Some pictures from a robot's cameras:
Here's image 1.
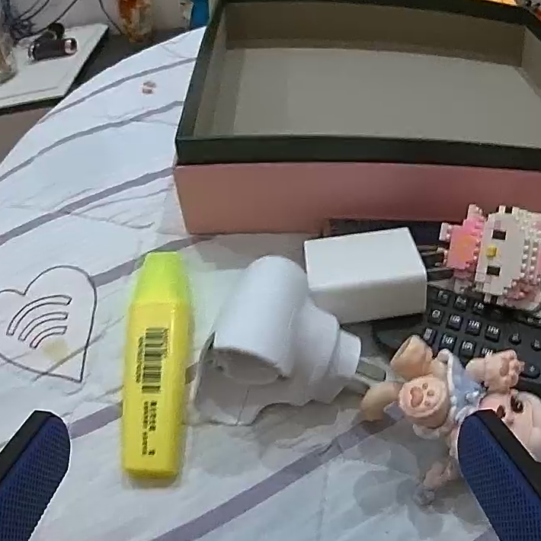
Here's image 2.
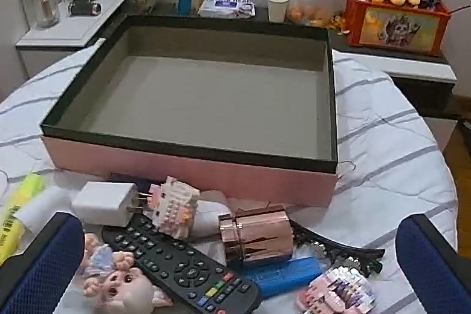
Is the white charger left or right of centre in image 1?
Right
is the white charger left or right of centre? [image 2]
Left
